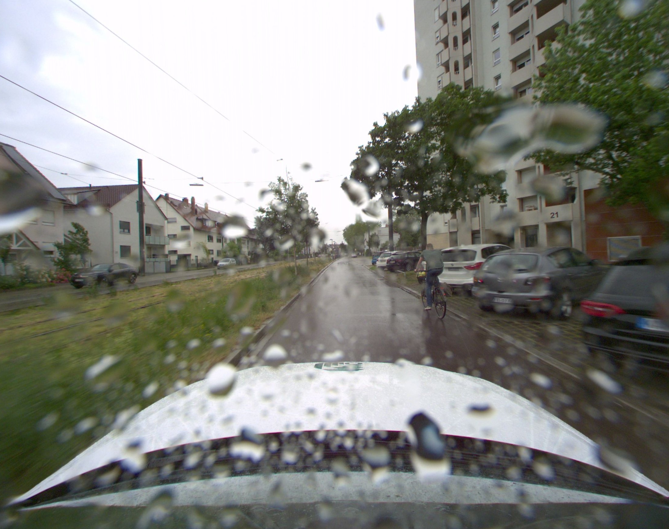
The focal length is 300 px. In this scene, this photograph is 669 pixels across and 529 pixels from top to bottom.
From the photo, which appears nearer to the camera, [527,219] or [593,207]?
[593,207]

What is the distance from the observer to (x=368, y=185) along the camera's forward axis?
13874 millimetres

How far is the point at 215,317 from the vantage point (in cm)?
566

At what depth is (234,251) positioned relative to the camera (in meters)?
53.9

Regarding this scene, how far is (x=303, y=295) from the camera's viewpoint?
37.6 feet

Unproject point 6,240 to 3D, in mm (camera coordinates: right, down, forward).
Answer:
(-19943, -1455, 17900)

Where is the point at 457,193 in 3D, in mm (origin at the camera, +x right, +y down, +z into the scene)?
(8154, -4631, 19396)

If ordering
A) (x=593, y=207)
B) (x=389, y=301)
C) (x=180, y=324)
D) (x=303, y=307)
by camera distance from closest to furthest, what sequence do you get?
1. (x=180, y=324)
2. (x=303, y=307)
3. (x=389, y=301)
4. (x=593, y=207)

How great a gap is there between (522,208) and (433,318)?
27.4m

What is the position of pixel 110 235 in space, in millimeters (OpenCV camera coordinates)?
(-24397, -3152, 32069)

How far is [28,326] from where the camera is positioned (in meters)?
7.65

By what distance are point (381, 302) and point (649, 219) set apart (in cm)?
1175

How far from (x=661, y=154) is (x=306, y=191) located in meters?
14.9

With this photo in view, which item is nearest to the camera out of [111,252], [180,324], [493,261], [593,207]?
[180,324]

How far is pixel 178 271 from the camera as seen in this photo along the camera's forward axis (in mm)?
35765

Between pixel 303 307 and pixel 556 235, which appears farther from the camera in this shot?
pixel 556 235

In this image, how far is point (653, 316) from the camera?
2.88 meters

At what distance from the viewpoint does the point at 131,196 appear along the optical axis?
35313 mm

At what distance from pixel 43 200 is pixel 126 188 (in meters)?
13.1

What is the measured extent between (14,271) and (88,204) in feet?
44.8

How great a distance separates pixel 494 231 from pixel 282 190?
80.9 feet

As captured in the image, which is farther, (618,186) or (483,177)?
(483,177)

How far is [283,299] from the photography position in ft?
29.5
